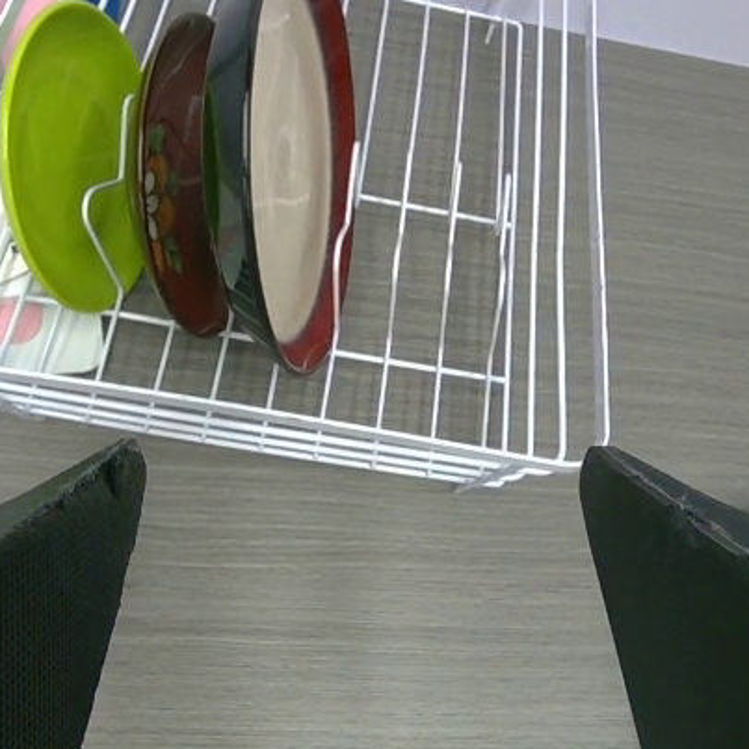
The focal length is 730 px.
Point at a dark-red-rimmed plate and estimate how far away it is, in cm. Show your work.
Position in the image: (168, 157)
Edges: (167, 27), (183, 326)
Size in the image = √((183 - 167)² + (326 - 27)²) = 299 px
Actual size ≈ 12.9 cm
Depth = focal length · actual size / size in the image = 730 · 12.9 / 299 = 31.5 cm
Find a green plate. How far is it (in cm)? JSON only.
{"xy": [73, 75], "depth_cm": 34.4}
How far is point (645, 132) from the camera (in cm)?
55.3
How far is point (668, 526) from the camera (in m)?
0.109
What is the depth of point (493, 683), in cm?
37.4
